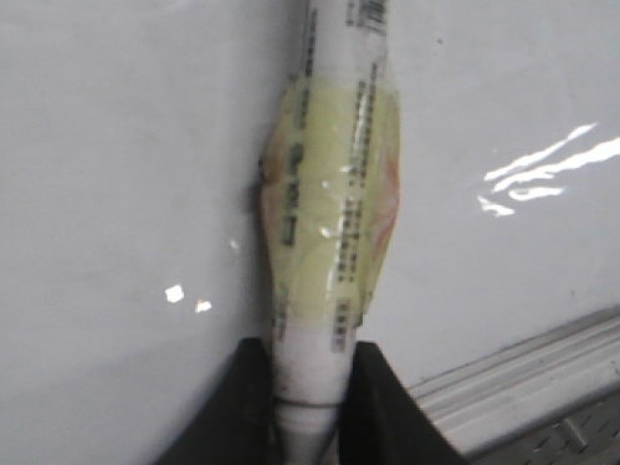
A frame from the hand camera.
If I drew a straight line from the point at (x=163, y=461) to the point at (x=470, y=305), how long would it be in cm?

Approximately 9.5 centimetres.

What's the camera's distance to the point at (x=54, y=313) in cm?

It's about 12.0 centimetres away.

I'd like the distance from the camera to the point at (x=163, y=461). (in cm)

Estimated at 7.5 centimetres.

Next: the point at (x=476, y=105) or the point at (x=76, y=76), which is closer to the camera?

Pretty sure it's the point at (x=76, y=76).

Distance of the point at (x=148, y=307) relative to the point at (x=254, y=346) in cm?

2.9 centimetres or so.

